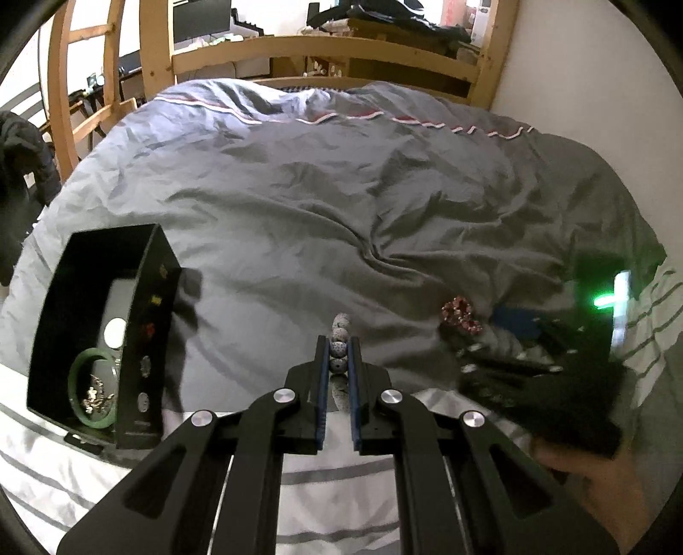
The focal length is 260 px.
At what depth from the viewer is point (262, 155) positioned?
1.107 feet

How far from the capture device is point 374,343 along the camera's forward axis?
8.43 inches

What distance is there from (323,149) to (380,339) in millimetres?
288

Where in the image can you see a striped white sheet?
(56, 477)

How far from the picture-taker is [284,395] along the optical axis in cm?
7.9

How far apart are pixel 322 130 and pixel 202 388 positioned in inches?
16.31

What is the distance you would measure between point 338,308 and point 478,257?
16.0 cm

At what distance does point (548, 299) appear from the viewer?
0.239 meters

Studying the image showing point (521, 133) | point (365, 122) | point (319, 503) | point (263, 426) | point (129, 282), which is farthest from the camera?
point (521, 133)

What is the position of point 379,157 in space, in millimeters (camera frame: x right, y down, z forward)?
(55, -172, 326)

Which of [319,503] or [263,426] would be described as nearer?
[263,426]

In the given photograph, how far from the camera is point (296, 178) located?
0.293 m

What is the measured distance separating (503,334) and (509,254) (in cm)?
11.5

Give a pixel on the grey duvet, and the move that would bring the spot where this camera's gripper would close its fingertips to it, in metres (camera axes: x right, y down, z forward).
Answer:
(341, 205), offset (0.003, -0.121, 0.148)

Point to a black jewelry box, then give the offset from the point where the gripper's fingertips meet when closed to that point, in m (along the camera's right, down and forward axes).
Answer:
(141, 299), offset (-0.142, -0.024, 0.020)

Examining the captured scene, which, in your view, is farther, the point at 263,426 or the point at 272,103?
the point at 272,103

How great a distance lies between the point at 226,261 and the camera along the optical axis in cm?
23.1

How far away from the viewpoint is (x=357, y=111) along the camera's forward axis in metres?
0.443

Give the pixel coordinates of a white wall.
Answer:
[576, 77]

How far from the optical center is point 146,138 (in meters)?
0.282

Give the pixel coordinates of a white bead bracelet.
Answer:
[340, 337]

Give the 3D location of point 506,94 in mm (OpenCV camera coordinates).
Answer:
(625, -708, 636)

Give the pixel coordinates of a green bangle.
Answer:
(81, 379)
